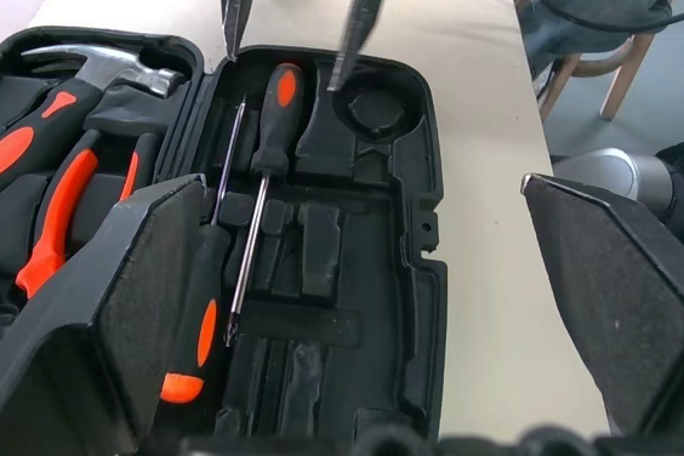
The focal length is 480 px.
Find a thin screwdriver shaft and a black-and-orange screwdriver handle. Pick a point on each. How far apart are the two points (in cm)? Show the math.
Thin screwdriver shaft: pixel (243, 107), depth ≈ 29.1 cm
Black-and-orange screwdriver handle: pixel (280, 117), depth ≈ 27.7 cm
Difference across the image ≈ 2.5 cm
Depth difference = 29.1 - 27.7 = 1.4 cm
Total distance = sqrt(difference across the image^2 + depth difference^2) = sqrt(2.5^2 + 1.4^2) = 2.9 cm
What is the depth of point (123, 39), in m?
0.307
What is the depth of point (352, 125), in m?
0.291
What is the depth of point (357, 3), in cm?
25.3
